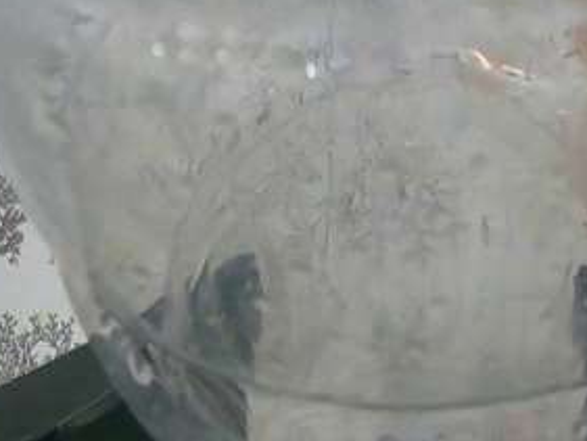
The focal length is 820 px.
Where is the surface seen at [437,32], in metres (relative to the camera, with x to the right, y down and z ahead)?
(0.040, -0.053, 0.225)

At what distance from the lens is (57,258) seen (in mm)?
264

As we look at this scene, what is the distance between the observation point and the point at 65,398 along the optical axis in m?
0.090

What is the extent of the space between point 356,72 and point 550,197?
2.52 inches

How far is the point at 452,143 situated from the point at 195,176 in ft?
0.226

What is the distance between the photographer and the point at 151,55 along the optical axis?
0.772ft

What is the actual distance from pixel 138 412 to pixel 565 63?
0.161 m

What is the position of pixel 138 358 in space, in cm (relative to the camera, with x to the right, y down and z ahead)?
(-1.8, 1.6, 10.2)

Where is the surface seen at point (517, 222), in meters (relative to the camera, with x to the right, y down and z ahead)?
(0.058, 0.001, 0.208)

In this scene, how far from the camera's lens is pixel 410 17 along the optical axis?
0.228 m

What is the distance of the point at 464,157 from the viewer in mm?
214

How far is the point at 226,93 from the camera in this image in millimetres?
229

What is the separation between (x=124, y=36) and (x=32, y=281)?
0.268 ft

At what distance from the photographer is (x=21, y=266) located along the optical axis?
0.880 feet

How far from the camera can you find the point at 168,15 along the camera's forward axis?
0.237 m

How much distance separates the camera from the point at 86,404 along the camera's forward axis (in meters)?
0.088

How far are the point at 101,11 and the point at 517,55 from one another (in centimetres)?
11.9
